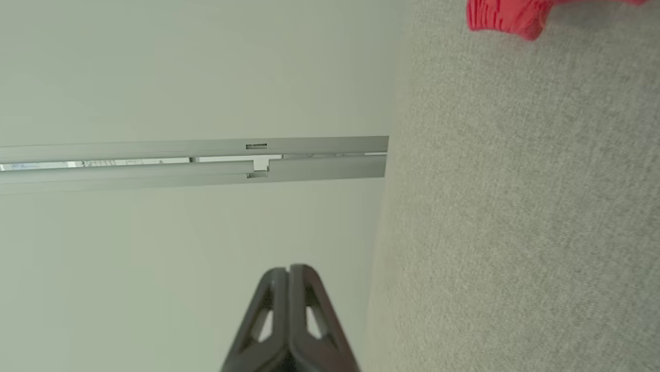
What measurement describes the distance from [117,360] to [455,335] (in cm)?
77.8

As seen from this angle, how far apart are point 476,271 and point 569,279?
73 millimetres

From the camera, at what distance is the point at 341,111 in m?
0.752

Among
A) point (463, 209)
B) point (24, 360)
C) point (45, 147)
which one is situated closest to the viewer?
point (463, 209)

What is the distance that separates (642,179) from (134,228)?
0.717 metres

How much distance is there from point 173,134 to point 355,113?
28.4 centimetres

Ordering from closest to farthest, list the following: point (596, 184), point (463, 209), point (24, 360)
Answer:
1. point (596, 184)
2. point (463, 209)
3. point (24, 360)

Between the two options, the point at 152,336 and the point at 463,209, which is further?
the point at 152,336

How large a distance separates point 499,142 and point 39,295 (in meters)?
0.798

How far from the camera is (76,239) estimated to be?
0.719 m

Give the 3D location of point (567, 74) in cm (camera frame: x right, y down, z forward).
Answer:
(9.1, -4.3, 19.8)

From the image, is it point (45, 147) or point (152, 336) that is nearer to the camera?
point (45, 147)

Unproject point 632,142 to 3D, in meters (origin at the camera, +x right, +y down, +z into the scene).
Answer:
(0.099, -0.014, 0.167)

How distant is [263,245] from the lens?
2.626 ft

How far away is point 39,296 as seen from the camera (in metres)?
0.743

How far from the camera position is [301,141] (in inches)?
29.36

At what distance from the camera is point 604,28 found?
7.02 inches

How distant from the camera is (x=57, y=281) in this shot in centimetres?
73.9

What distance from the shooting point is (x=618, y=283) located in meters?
0.169

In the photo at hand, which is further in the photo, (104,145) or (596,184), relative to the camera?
(104,145)

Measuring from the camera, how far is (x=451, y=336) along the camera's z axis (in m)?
0.290

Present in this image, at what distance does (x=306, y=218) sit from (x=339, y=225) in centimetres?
6.1

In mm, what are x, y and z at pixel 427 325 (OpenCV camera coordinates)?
(68, 98, 327)
